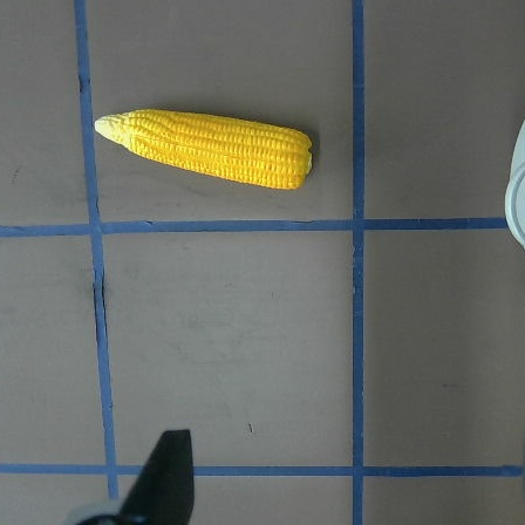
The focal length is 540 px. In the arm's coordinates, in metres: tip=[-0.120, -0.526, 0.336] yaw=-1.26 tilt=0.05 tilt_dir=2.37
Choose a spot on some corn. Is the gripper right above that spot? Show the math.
Corn: pixel (209, 148)
Spot straight below the gripper: (340, 262)
Error right in the image: about -0.106 m
Error up in the image: about 0.101 m
Image right, in the arm's axes = (cos(yaw), sin(yaw)) = (cos(-1.26), sin(-1.26)) = (0.306, -0.952)
Image up, in the arm's axes = (-sin(yaw), cos(yaw)) = (0.952, 0.306)
Move = error right * image right + error up * image up = -0.106 * (0.306, -0.952) + 0.101 * (0.952, 0.306) = (0.064, 0.132) m
Goal = tip + move = (-0.120, -0.526) + (0.064, 0.132) = (-0.056, -0.394) m
Distance to move = sqrt(0.064^2 + 0.132^2) = 0.147 m
Lined up (within 0.02 m)? 0.147 >= 0.02, so no
